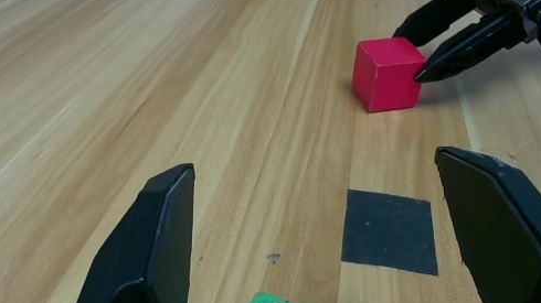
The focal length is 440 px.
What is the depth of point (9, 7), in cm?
49.9
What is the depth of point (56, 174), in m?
0.28
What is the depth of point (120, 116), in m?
0.33
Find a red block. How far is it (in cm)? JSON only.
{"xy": [386, 65], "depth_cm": 31.0}
